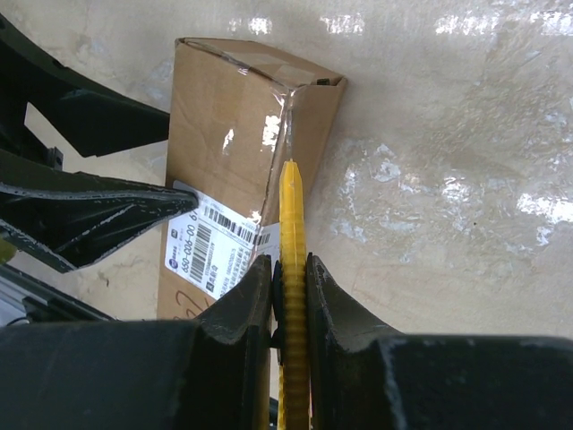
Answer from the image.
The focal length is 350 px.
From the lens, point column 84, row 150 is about 246 millimetres away.
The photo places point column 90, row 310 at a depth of 520 millimetres.
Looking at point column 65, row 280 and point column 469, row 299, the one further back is point column 65, row 280.
